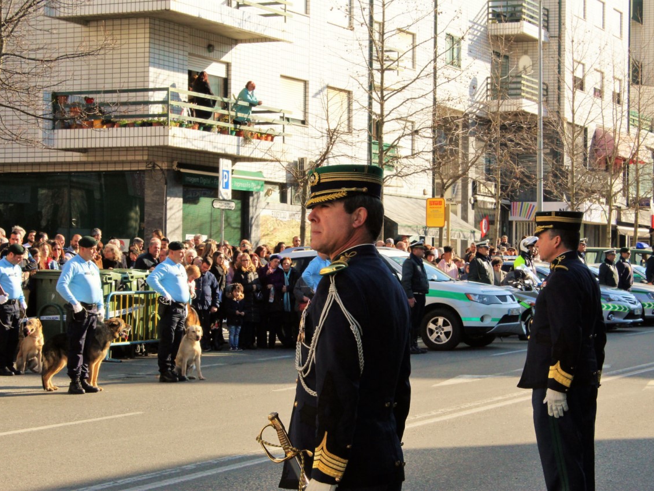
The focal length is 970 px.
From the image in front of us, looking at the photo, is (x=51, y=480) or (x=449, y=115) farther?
(x=449, y=115)

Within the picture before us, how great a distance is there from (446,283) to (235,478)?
1061cm

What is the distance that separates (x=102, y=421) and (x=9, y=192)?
60.6 feet

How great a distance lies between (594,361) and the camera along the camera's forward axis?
18.6 ft

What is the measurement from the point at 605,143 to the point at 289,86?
17.0 meters

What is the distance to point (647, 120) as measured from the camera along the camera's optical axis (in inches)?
1801

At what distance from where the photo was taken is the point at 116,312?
1509 cm

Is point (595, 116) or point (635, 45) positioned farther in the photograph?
point (635, 45)

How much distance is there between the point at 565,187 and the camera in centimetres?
3986

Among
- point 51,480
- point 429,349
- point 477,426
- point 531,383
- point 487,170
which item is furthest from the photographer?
point 487,170

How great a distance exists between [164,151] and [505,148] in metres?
16.7

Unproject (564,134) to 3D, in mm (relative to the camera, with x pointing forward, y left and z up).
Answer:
(38734, -9483, 4408)

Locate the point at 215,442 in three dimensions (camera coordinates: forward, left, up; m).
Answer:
(8.49, 0.98, -1.73)

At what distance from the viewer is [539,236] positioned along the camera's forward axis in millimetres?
6051

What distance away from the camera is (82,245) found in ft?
39.3

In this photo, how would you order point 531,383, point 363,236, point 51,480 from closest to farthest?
point 363,236, point 531,383, point 51,480

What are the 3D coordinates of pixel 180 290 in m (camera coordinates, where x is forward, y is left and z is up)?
(12.97, 1.96, -0.60)

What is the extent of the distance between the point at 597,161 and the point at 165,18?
75.5 ft

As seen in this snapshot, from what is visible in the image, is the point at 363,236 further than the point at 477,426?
No

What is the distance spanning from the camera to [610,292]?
72.1 ft

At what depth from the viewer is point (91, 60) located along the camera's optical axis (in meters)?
25.1

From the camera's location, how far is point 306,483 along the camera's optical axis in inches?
141

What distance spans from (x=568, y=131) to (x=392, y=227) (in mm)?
14343
